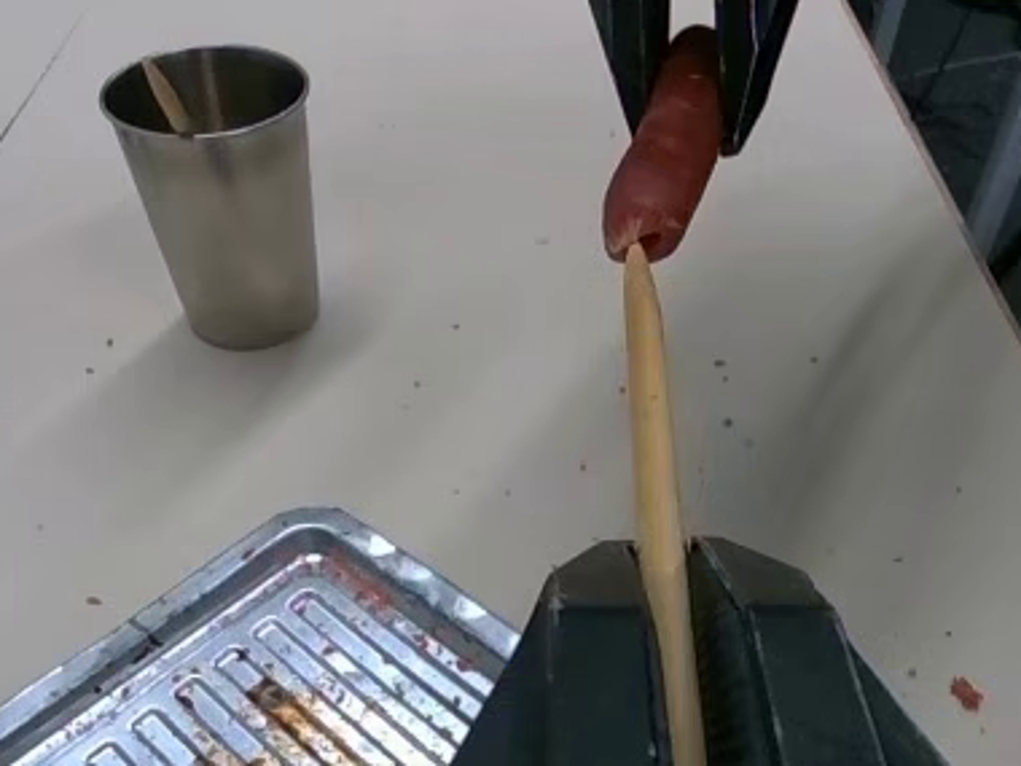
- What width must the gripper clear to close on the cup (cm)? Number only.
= 5.2
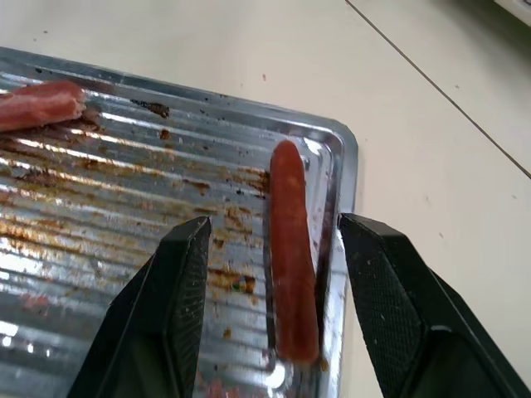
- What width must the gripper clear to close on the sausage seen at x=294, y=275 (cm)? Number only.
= 1.6
